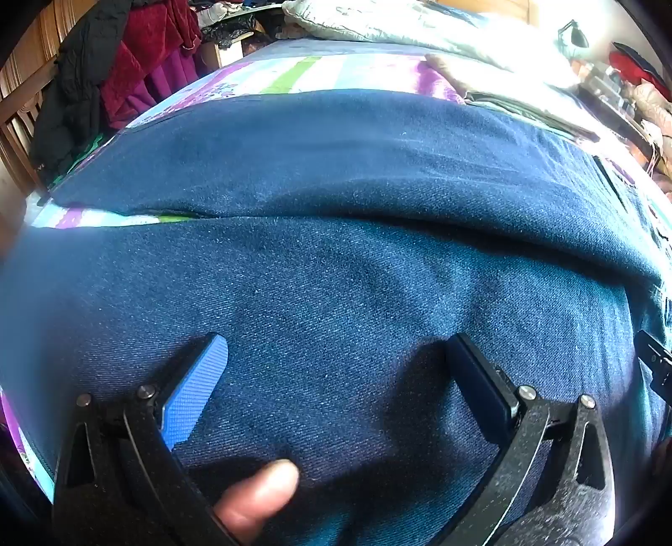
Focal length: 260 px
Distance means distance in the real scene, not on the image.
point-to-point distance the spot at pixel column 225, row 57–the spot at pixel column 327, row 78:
845 mm.
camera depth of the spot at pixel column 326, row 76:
401 mm.
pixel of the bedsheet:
column 294, row 74
